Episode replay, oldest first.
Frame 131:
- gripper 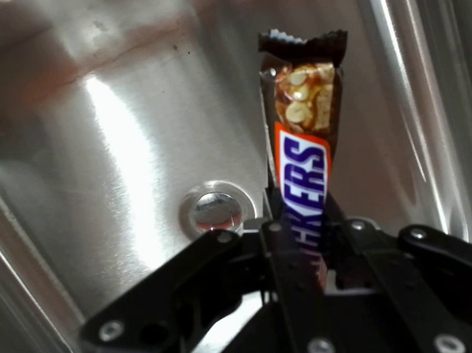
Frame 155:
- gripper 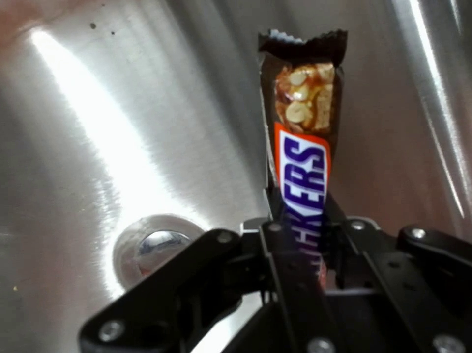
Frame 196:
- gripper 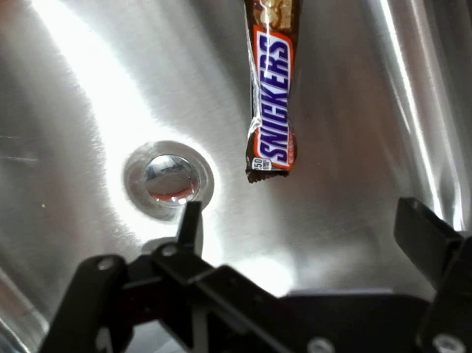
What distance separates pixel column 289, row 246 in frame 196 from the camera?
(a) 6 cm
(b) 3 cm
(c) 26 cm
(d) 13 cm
c
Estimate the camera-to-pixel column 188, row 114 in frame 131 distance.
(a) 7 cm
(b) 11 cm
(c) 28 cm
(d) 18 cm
c
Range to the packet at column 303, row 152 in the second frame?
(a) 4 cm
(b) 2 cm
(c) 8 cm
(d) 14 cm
d
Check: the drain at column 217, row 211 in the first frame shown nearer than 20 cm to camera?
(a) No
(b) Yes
a
